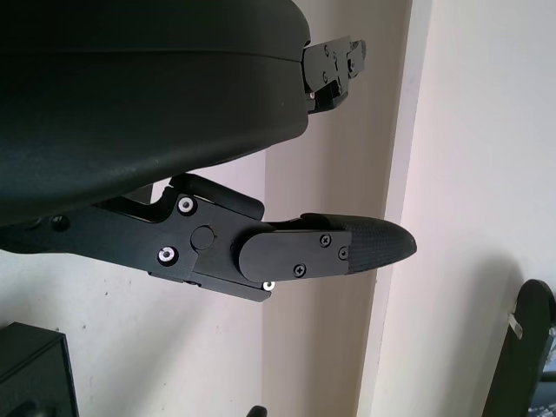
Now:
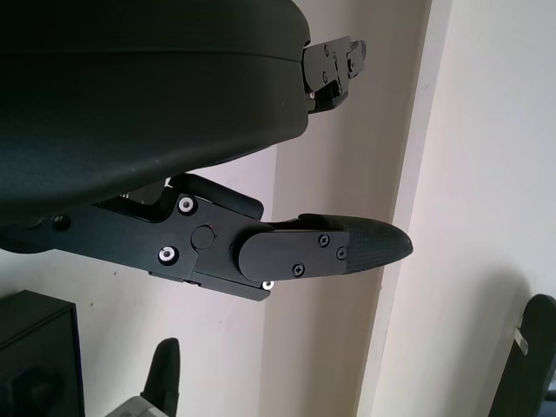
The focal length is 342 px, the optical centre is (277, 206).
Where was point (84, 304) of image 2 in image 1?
[76, 328]
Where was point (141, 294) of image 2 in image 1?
[134, 310]
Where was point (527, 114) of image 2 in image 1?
[514, 102]
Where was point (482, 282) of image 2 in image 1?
[476, 271]
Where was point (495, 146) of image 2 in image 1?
[483, 136]
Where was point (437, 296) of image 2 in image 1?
[432, 287]
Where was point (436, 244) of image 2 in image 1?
[428, 236]
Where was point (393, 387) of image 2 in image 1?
[392, 377]
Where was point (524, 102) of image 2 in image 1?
[510, 90]
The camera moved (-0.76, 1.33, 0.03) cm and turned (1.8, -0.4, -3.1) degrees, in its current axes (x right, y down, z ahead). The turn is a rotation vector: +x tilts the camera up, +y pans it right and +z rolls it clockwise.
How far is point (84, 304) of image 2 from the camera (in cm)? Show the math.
In image 1: (76, 328)
Lens distortion: small
Without the rotation = (76, 328) rotated by (-1.8, 0.4, 3.1) degrees = (70, 329)
Shift in y = 329 - 304 = 25 px
Pixels from centre = 329 - 206 = 123 px
Depth = (focal length × move down - pixels from centre × move ahead) / shift = (342 × 1.33 - 123 × 0.03) / 25 = (454.86 - 3.69) / 25 = 451.17 / 25 = 18.0 cm
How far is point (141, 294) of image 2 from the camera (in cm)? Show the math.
In image 1: (134, 310)
Lens distortion: small
Without the rotation = (134, 310) rotated by (-1.8, 0.4, 3.1) degrees = (130, 314)
Shift in y = 314 - 294 = 20 px
Pixels from centre = 314 - 206 = 108 px
Depth = (focal length × move down - pixels from centre × move ahead) / shift = (342 × 1.33 - 108 × 0.03) / 20 = (454.86 - 3.24) / 20 = 451.62 / 20 = 22.6 cm
